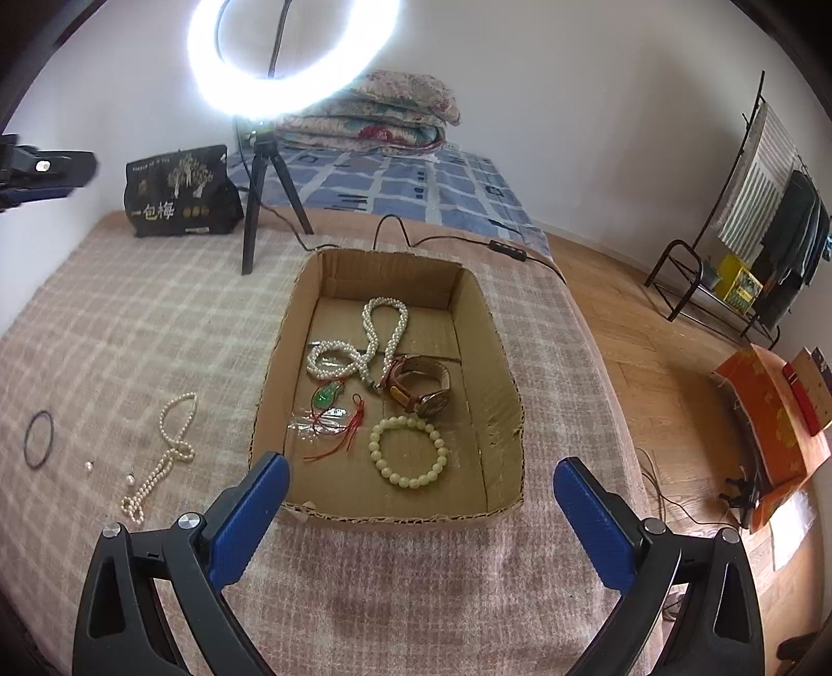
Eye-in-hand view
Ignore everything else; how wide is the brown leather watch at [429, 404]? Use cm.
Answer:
5.5
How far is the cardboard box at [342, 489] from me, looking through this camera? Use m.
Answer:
0.211
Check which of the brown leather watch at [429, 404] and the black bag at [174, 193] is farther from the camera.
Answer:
black bag
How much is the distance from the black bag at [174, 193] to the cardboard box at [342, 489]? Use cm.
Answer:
51.6
